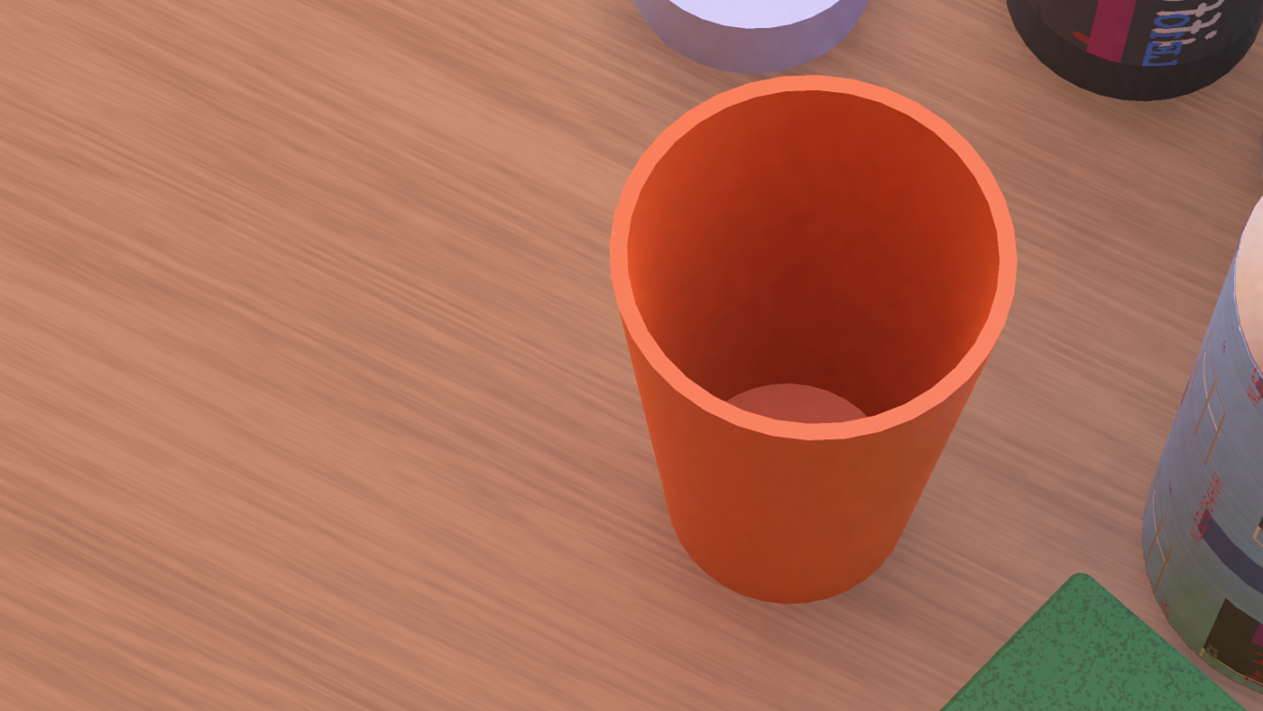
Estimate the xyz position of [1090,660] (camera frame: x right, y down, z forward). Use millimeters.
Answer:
(85, 56, 614)

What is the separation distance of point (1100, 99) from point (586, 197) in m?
0.111

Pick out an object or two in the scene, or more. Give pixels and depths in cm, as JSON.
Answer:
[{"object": "cup", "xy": [808, 318], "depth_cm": 65.2}]

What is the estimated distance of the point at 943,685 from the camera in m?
0.651

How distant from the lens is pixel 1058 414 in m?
0.676

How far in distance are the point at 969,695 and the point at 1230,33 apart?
0.163 m

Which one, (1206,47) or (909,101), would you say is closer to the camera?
(909,101)

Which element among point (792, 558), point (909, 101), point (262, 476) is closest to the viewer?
point (909, 101)

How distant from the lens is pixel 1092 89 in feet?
2.315

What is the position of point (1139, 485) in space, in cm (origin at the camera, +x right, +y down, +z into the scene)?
(10.2, 2.6, 66.9)

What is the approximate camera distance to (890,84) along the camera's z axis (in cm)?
70.8

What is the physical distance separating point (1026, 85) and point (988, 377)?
6.9cm

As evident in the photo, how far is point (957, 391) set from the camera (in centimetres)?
56.3

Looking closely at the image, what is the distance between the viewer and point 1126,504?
0.667 metres

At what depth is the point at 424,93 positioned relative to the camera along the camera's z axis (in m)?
0.707

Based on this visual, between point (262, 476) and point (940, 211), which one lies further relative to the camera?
point (262, 476)

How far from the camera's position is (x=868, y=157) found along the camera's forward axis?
60.0 centimetres

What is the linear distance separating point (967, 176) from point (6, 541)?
8.38 inches
